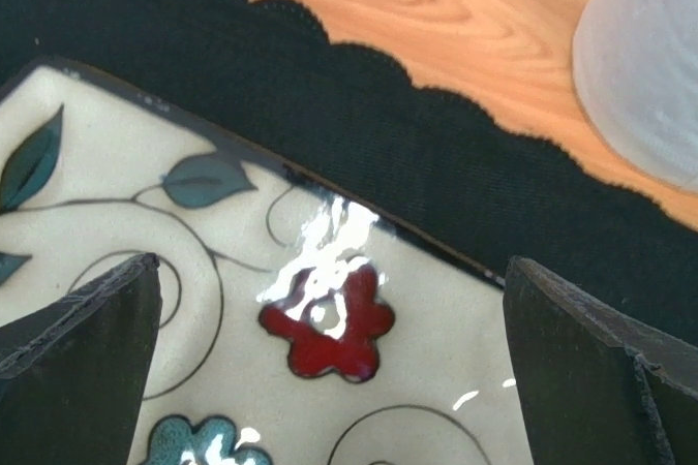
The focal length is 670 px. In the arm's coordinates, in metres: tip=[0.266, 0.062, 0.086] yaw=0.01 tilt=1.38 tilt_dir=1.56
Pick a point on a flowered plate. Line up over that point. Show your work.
Flowered plate: pixel (332, 442)
Spot straight below the gripper: (313, 347)
Offset right in the picture ≈ 0.006 m
Offset up in the picture ≈ -0.026 m
Picture right, in the arm's axes = (cos(yaw), sin(yaw)) = (cos(0.01), sin(0.01)) = (1.000, 0.010)
Picture up, in the arm's axes = (-sin(yaw), cos(yaw)) = (-0.010, 1.000)
Move = offset right * picture right + offset up * picture up = 0.006 * (1.000, 0.010) + (-0.026) * (-0.010, 1.000) = (0.006, -0.026) m
Target = tip + move = (0.266, 0.062) + (0.006, -0.026) = (0.272, 0.036) m
Length of the move = sqrt(0.006^2 + (-0.026)^2) = 0.027 m
Lined up before the move (within 0.02 m)? 0.027 >= 0.02, so no
